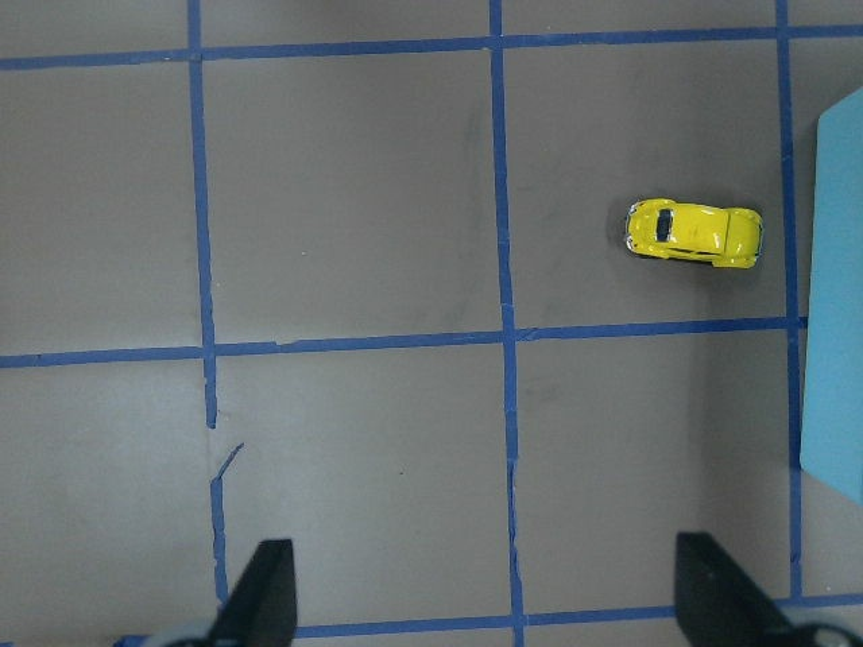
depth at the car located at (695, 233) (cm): 47.9
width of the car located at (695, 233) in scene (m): 0.043
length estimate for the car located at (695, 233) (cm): 10.3
